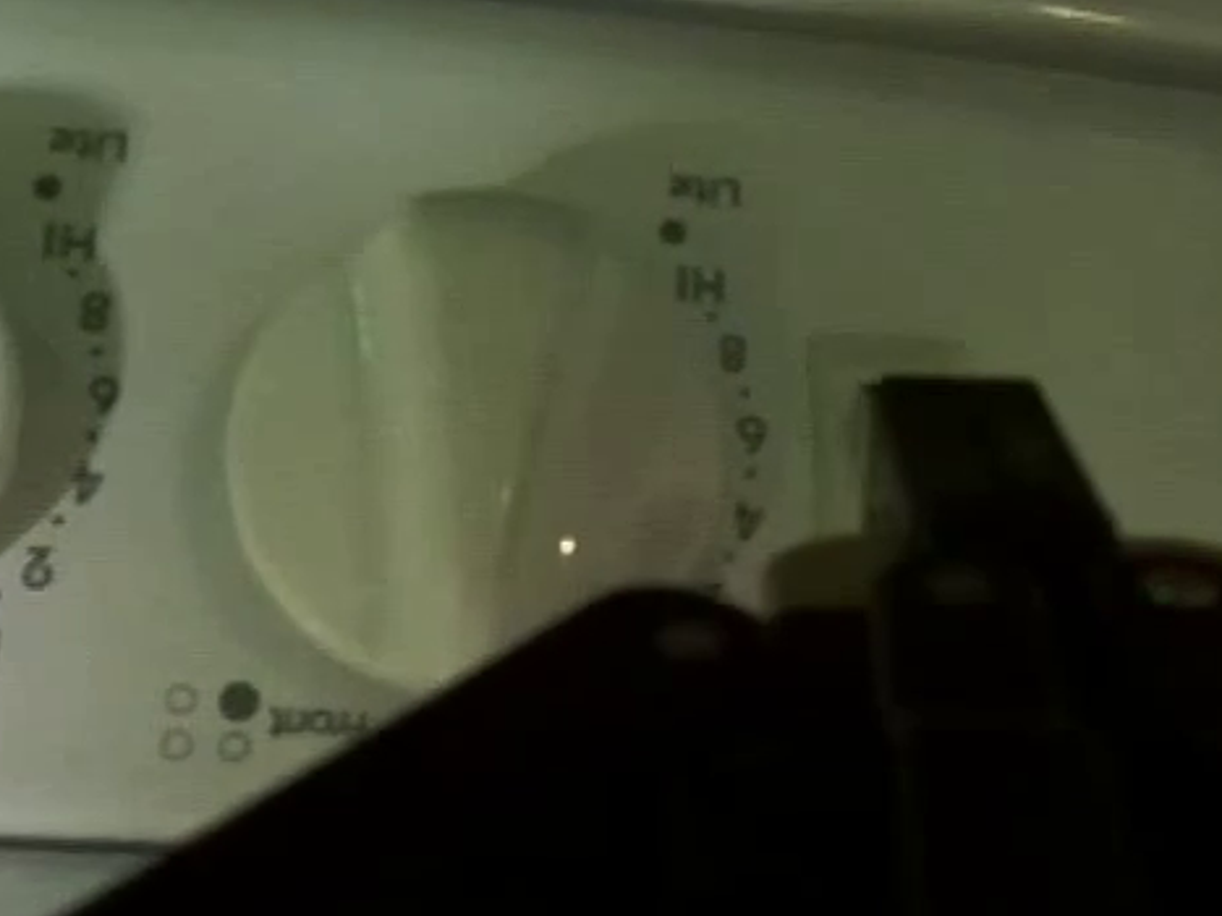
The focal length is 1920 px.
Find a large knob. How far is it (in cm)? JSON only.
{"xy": [477, 430], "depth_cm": 18.2}
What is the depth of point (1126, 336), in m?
0.224
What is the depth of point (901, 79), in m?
0.238
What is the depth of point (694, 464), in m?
0.200
